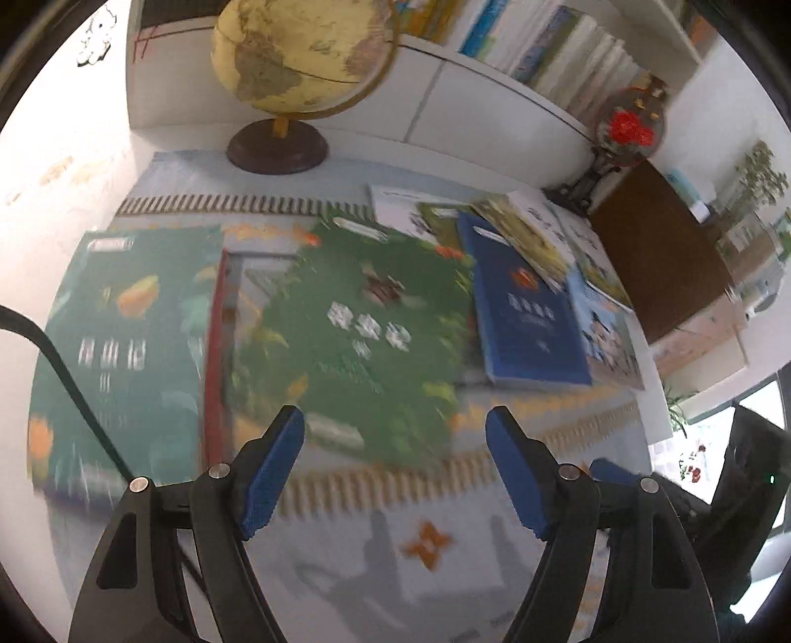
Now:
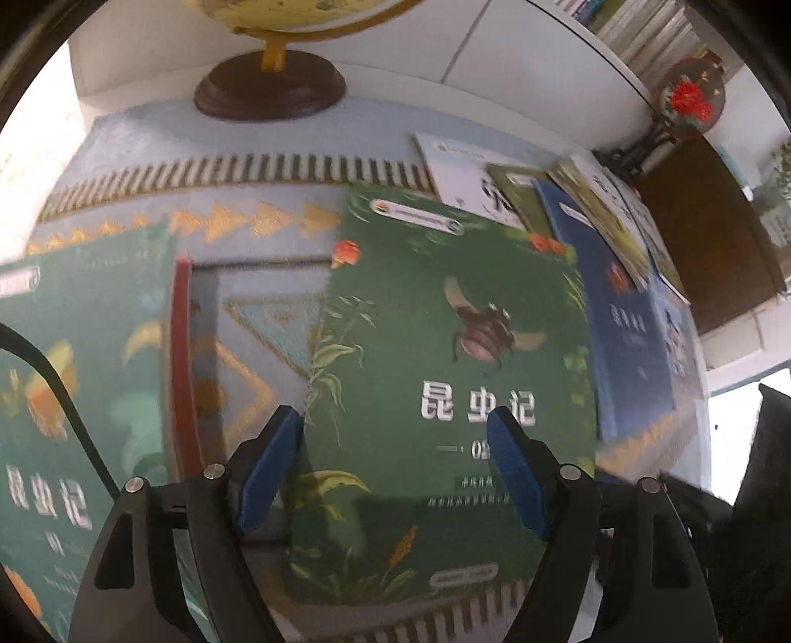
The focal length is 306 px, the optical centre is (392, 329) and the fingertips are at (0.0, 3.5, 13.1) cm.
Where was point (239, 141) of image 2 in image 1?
[256, 185]
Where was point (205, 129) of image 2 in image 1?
[235, 175]
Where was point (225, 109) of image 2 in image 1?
[247, 163]
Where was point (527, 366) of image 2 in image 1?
[406, 313]
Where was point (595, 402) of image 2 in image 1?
[472, 351]
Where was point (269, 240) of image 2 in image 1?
[271, 244]
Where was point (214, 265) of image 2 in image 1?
[240, 253]
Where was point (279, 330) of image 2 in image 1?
[272, 287]
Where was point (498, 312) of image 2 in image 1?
[394, 282]
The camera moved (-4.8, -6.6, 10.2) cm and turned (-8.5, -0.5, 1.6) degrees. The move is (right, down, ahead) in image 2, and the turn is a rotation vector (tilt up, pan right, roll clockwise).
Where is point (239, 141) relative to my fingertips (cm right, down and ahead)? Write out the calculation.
In image 1: (256, 185)
Lens distortion: too large to triangulate
Depth ≈ 15.3 cm
Right of the camera ≈ -10.0 cm
Down from the camera ≈ -12.3 cm
Offset = (right, down, depth) − fingertips = (-10.0, -12.3, 15.3) − (0.0, 3.5, 13.1) = (-10.0, -15.8, 2.2) cm
Between the fingers? no
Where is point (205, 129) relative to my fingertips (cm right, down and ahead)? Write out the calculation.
In image 1: (235, 175)
Lens distortion: too large to triangulate
Depth ≈ 14.8 cm
Right of the camera ≈ -13.0 cm
Down from the camera ≈ -13.9 cm
Offset = (right, down, depth) − fingertips = (-13.0, -13.9, 14.8) − (0.0, 3.5, 13.1) = (-13.0, -17.4, 1.7) cm
Between the fingers? no
